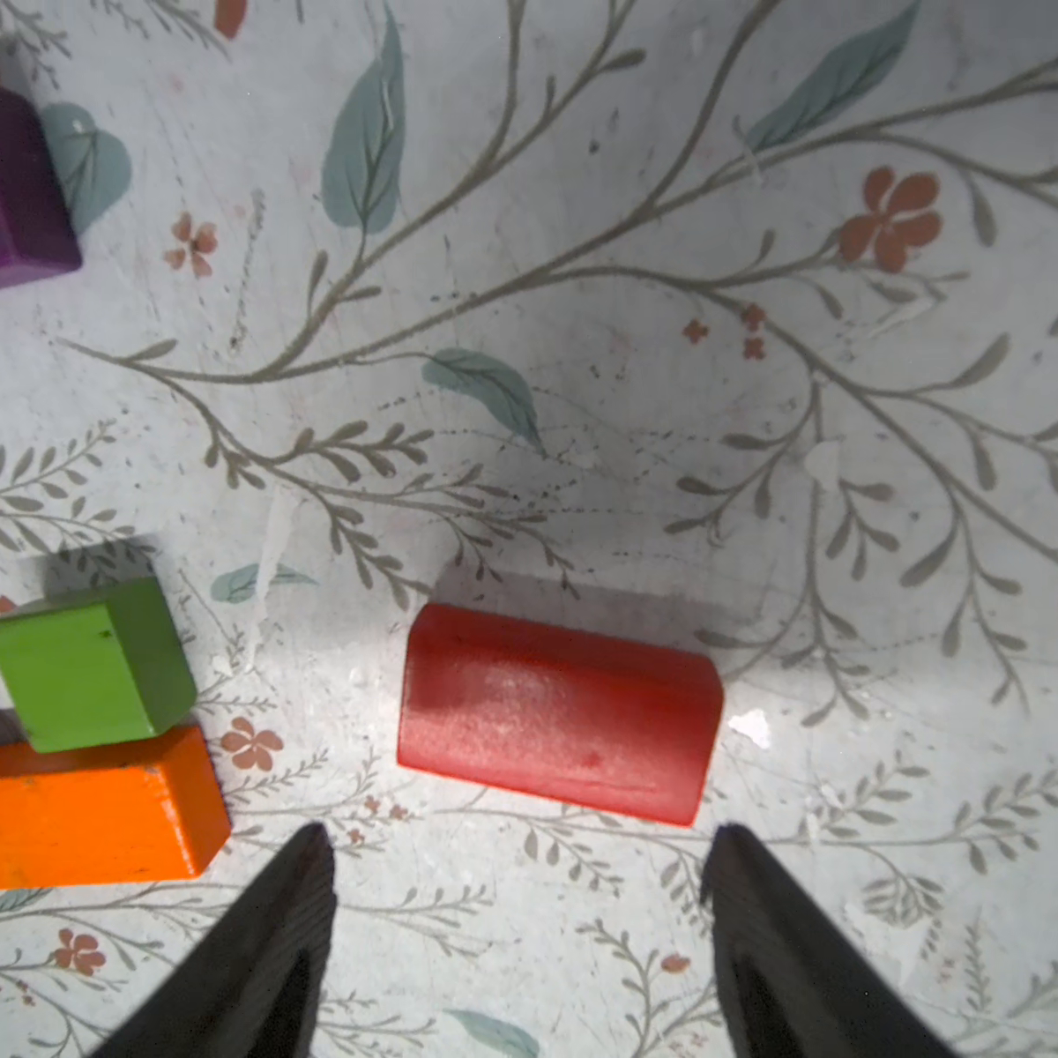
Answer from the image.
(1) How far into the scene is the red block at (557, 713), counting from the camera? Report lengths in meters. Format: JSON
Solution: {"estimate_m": 0.111}
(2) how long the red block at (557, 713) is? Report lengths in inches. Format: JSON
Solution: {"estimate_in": 2.3}
